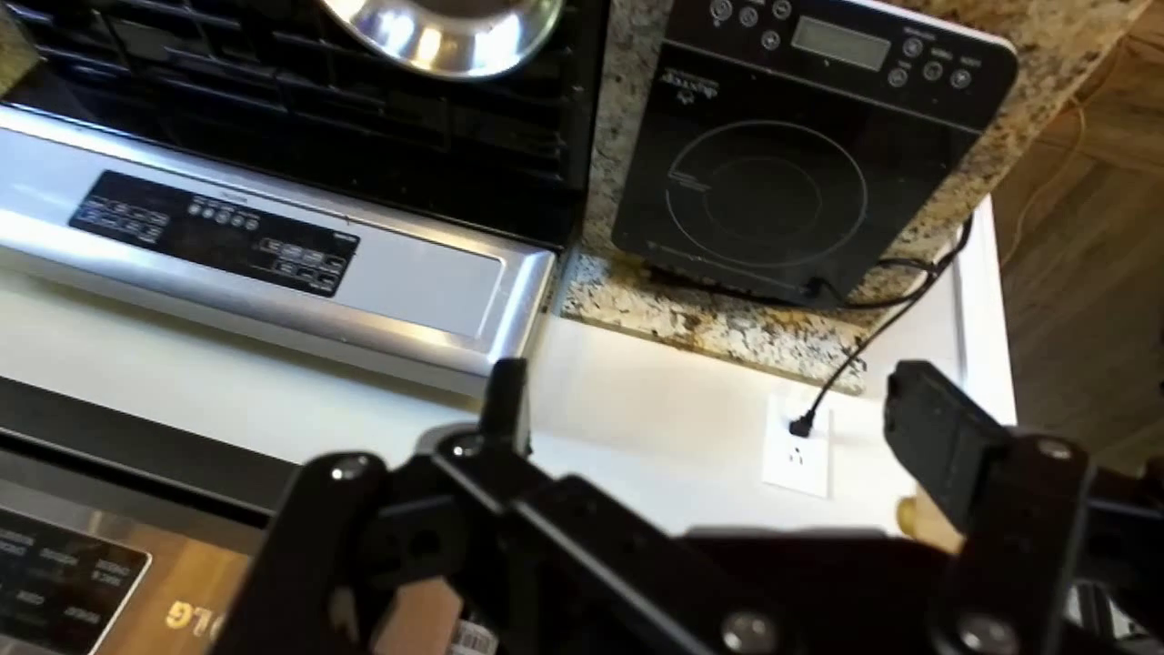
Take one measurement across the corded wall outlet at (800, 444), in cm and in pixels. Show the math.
True size ≈ 8.4 cm
Edges: (765, 443), (829, 446)
Size in pixels = √((829 - 765)² + (446 - 443)²) = 64 px
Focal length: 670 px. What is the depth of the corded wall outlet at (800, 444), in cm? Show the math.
Depth = focal length × true size / size in pixels = 670 × 8.4 / 64 = 87.9 cm
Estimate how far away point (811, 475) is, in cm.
82.7
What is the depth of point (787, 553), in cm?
9.3
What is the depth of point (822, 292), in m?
0.812
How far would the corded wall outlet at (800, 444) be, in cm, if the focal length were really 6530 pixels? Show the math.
Depth = focal length × true size / size in pixels = 6530 × 8.4 / 64 = 857.1 cm
